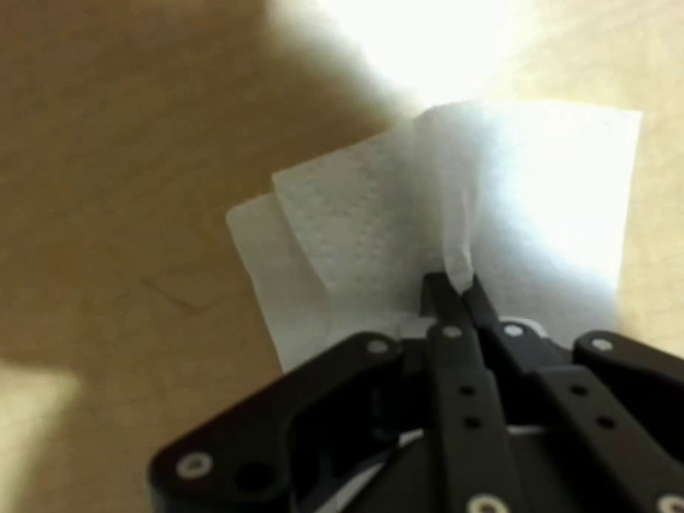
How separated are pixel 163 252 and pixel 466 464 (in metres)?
0.12

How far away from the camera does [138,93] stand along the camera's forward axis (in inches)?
6.46

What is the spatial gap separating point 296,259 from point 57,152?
7.8cm

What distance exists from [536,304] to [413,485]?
103 mm

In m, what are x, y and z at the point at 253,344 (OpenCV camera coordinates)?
(-0.028, 0.028, 0.175)

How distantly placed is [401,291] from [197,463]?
9.6cm

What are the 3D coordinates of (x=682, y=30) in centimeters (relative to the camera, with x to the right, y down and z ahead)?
(10.4, -6.9, 16.4)

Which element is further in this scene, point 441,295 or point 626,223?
point 626,223

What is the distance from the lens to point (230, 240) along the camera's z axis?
170mm

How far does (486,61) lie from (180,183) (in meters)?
0.10

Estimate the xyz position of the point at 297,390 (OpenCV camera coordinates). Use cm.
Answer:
(-0.9, 2.6, 10.5)

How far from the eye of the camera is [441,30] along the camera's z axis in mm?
163

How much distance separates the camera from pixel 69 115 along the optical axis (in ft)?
0.54

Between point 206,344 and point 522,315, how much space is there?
101 mm

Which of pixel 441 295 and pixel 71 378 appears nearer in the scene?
pixel 441 295

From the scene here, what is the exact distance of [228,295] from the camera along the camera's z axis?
0.17m

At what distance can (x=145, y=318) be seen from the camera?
0.568ft

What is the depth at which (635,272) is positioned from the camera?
17.3 cm

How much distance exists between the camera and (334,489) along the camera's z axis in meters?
0.11

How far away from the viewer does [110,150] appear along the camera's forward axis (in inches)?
6.53
